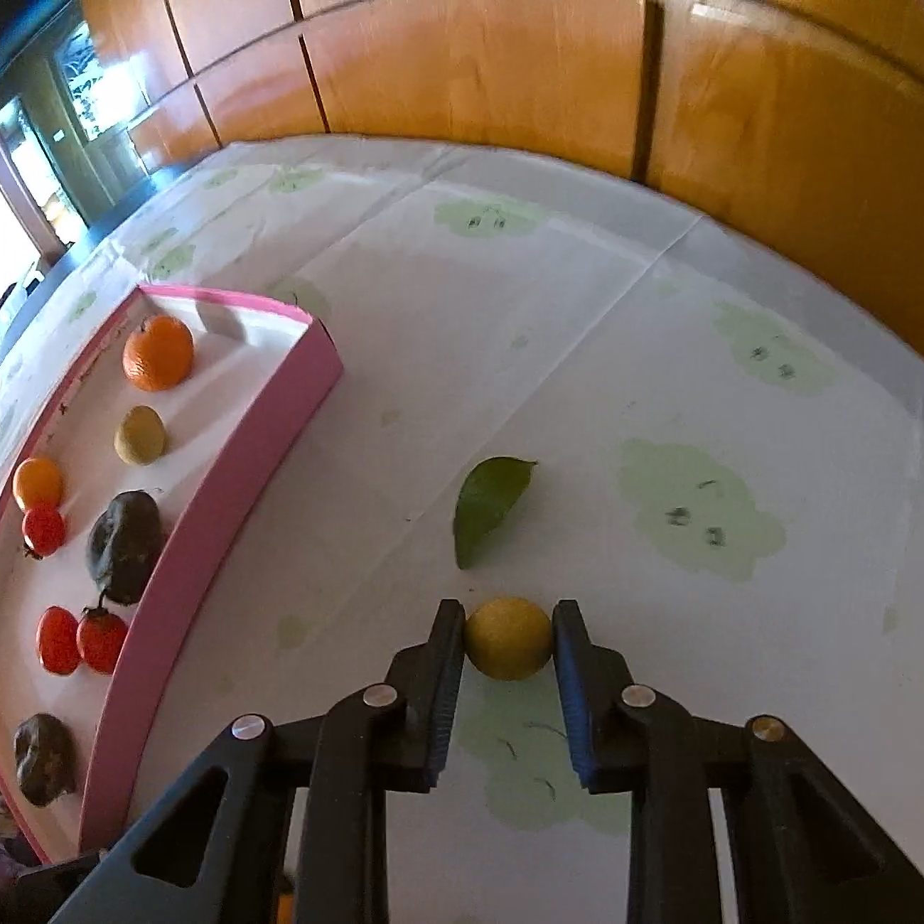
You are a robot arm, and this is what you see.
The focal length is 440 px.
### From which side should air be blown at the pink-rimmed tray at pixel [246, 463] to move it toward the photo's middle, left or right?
Left.

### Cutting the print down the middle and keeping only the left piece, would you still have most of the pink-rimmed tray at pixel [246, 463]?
Yes.

